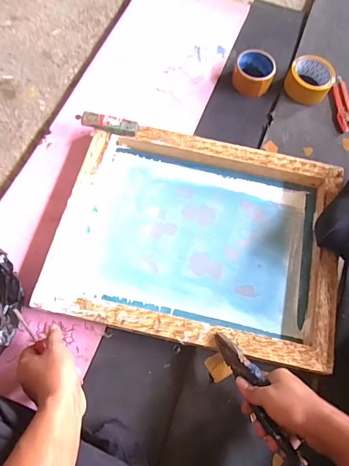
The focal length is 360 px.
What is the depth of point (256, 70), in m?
0.76
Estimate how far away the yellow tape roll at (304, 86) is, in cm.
78.7
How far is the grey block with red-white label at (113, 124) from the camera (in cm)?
68.7
